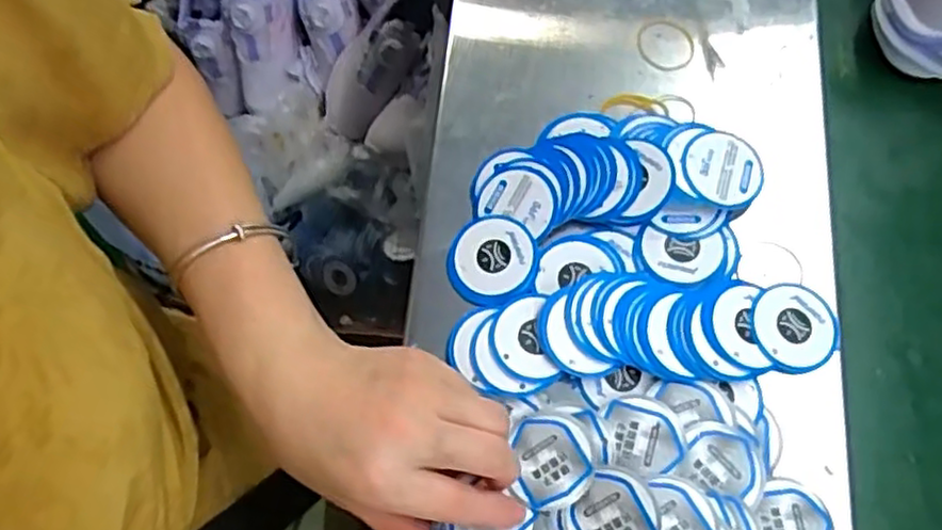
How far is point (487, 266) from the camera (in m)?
0.414
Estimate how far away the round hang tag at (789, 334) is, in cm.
39.5
